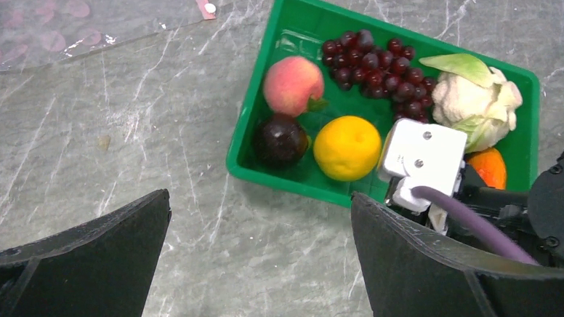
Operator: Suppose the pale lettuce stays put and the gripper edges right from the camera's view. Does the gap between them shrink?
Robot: yes
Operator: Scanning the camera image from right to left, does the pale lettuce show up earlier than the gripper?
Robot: yes
